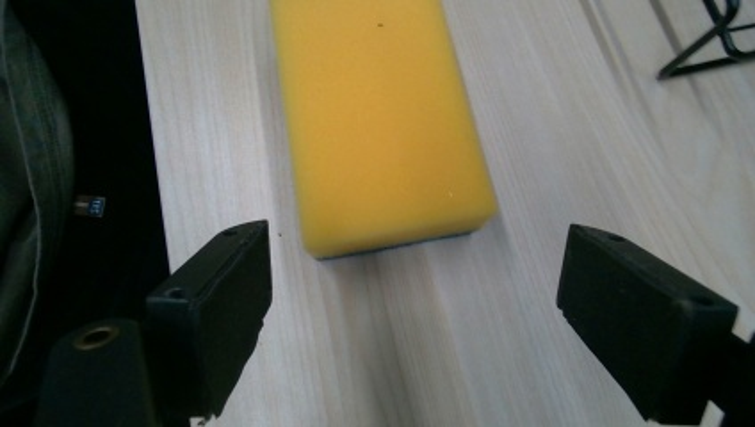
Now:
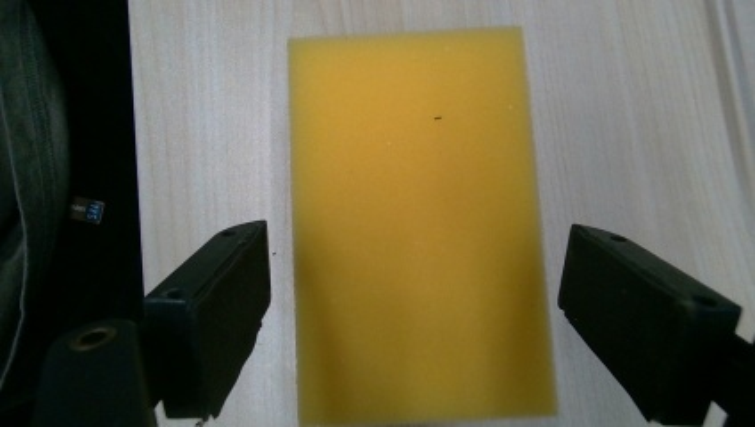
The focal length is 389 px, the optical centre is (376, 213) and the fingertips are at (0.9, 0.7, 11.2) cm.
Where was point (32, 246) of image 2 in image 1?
[45, 230]
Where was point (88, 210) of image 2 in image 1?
[90, 206]
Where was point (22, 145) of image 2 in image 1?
[33, 144]
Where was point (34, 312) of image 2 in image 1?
[45, 292]
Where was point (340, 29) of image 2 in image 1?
out of view
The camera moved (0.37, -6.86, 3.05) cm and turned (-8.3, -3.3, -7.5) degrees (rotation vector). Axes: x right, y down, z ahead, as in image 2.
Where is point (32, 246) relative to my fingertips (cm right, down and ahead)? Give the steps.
Same point in image 1: (45, 230)
Lens distortion: small
Corrected for the turn = (45, 230) rotated by (8.3, 3.3, 7.5) degrees = (82, 134)
Parallax in y = 134 - 246 = -112 px
Pixels from centre = 134 - 213 = -79 px
Depth = (focal length * move down - pixels from centre * move ahead) / parallax = (389 * (-6.86) - (-79) * 3.05) / (-112) = (-2668.54 - (-240.95)) / (-112) = -2427.59 / (-112) = 21.7 cm
Right of the camera ≈ -19.4 cm
Down from the camera ≈ 1.9 cm
Offset = (right, down, depth) - fingertips = (-19.4, 1.9, 21.7) - (0.9, 0.7, 11.2) = (-20.3, 1.2, 10.5) cm
Would the fingertips close on that exact spot? no
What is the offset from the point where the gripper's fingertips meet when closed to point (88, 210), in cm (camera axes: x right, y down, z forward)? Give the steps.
Same point in image 1: (90, 206)
Lens distortion: small
Corrected for the turn = (90, 206) rotated by (8.3, 3.3, 7.5) degrees = (125, 115)
Parallax in y = 115 - 210 = -95 px
Pixels from centre = 115 - 213 = -98 px
Depth = (focal length * move down - pixels from centre * move ahead) / parallax = (389 * (-6.86) - (-98) * 3.05) / (-95) = (-2668.54 - (-298.9)) / (-95) = -2369.64 / (-95) = 24.9 cm
Right of the camera ≈ -18.7 cm
Down from the camera ≈ -0.1 cm
Offset = (right, down, depth) - fingertips = (-18.7, -0.1, 24.9) - (0.9, 0.7, 11.2) = (-19.6, -0.8, 13.7) cm
Would the fingertips close on that exact spot? no
